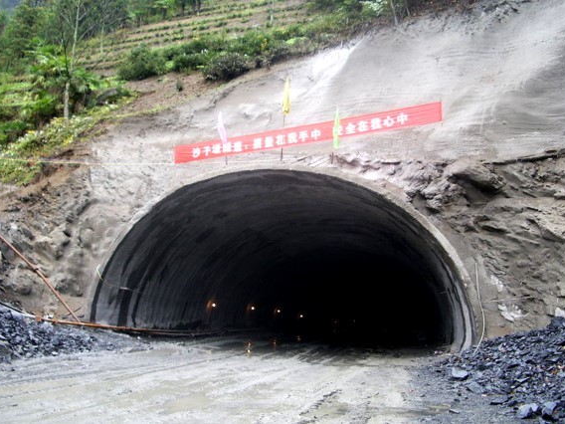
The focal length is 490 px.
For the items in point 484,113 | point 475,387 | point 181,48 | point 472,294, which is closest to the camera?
point 475,387

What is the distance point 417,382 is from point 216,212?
7164 mm

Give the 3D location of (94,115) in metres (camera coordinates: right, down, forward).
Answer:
(-5.95, -3.03, 15.70)

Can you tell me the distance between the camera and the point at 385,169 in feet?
34.6

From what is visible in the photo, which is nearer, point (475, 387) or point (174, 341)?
point (475, 387)

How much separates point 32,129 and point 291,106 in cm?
1039

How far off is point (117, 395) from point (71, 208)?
8.09 meters

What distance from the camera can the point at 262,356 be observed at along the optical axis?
11.2 metres

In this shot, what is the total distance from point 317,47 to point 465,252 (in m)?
7.95

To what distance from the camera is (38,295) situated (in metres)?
11.2

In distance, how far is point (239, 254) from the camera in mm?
16081

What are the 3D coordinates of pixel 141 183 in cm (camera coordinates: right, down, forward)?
(-361, -73, 1273)

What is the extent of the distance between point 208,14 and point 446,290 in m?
34.3

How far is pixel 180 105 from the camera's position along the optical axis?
47.7 feet

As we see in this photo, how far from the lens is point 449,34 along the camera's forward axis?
40.8 ft

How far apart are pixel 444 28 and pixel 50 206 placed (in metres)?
11.0

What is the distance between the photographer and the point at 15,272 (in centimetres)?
1122

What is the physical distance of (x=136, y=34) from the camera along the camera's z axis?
38.5 m

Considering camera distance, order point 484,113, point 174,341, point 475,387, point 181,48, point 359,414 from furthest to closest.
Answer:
point 181,48 > point 174,341 > point 484,113 > point 475,387 > point 359,414

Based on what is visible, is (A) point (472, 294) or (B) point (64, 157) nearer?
(A) point (472, 294)

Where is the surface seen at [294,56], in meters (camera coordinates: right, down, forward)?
(0.37, -4.65, 14.71)

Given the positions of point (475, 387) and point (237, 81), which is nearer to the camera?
point (475, 387)

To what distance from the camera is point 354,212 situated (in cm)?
1271
